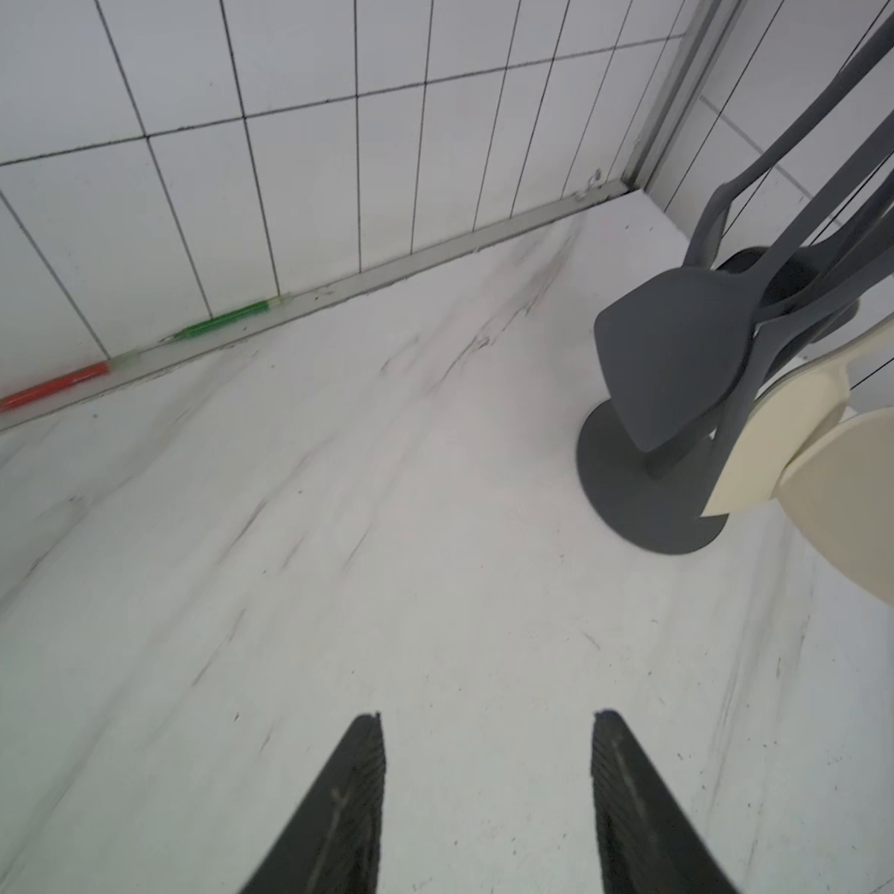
Estimate how far the spatula at (886, 492) sits to the left or right of the gripper tips. Tell me briefly.
0.218 meters to the right or so.

In gripper-forward terms, how far away is the spatula at (886, 492) from the tips? Tell me briefly.
Something like 0.169 meters.

